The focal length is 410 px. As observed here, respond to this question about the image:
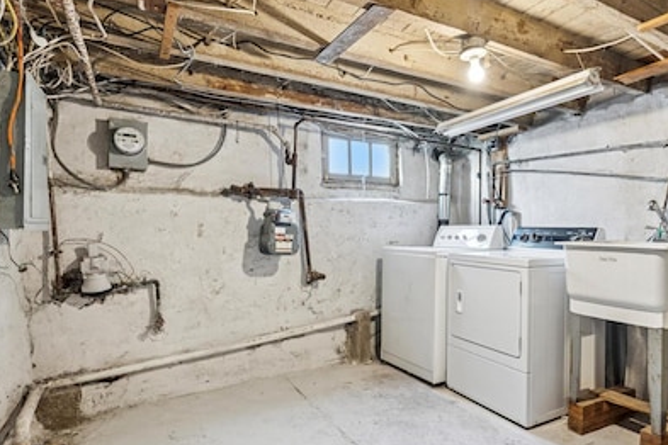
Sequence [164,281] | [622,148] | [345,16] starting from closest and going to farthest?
[345,16]
[622,148]
[164,281]

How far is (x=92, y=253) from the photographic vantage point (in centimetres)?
295

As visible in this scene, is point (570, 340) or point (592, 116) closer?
point (570, 340)

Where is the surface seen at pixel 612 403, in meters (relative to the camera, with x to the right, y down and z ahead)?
(1.69, 1.09, 2.25)

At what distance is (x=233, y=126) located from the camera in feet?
10.8

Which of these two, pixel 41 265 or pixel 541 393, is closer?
pixel 541 393

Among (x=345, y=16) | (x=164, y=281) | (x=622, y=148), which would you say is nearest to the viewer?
(x=345, y=16)

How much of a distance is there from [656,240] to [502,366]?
48.9 inches

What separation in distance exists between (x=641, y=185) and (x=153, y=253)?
3340mm

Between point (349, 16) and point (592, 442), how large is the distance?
263 cm

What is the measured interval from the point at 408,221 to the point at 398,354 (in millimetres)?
1234

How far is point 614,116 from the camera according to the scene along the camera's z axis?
2.68 meters

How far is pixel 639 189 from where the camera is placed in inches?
97.8

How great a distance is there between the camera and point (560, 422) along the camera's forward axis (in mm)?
2302

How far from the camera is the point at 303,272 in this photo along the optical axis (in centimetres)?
351

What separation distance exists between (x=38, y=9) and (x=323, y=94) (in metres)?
1.62

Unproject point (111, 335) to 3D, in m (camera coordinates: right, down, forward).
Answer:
(-1.42, 0.74, 2.99)

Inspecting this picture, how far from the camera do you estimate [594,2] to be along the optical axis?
4.88 feet

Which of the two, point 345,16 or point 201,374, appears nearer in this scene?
point 345,16

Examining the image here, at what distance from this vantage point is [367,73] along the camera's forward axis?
2.75 meters

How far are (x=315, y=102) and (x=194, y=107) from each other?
2.80 feet

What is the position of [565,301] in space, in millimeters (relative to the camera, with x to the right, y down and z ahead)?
(1443, 491, 2376)

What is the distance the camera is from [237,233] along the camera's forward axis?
3311 millimetres
